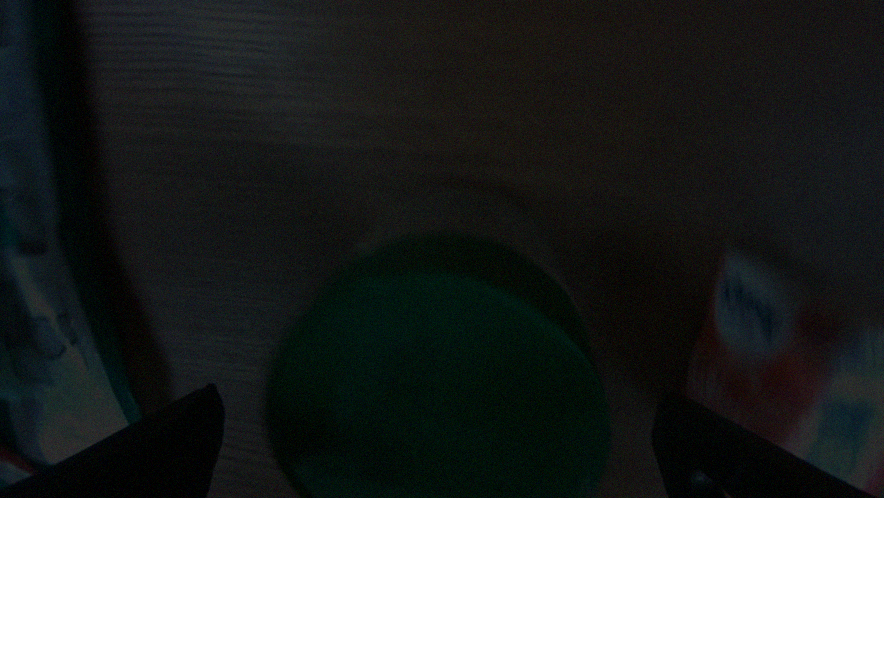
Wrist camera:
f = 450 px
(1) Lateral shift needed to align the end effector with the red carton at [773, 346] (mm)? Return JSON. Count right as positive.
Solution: {"right_mm": 88}
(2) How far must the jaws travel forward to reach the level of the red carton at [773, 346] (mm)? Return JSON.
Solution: {"value_mm": 23}
